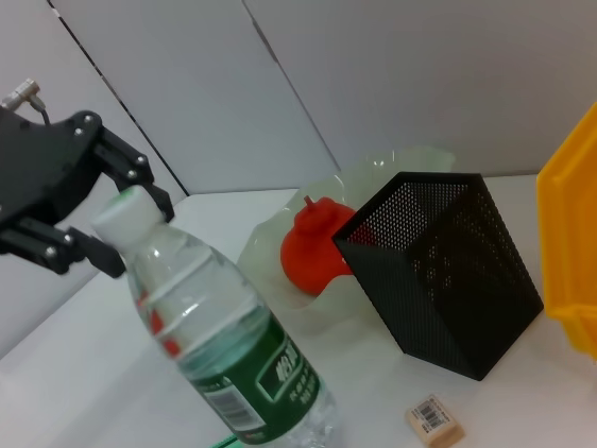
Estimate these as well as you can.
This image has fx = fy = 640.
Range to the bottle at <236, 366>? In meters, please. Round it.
Roughly 0.35 m
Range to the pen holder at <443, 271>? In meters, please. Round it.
Roughly 0.38 m
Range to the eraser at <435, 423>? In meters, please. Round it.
Roughly 0.38 m
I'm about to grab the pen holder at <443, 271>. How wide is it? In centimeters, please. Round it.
Roughly 10 cm
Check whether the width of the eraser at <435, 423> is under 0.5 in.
No
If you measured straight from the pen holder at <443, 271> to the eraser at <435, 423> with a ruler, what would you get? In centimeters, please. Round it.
Roughly 9 cm
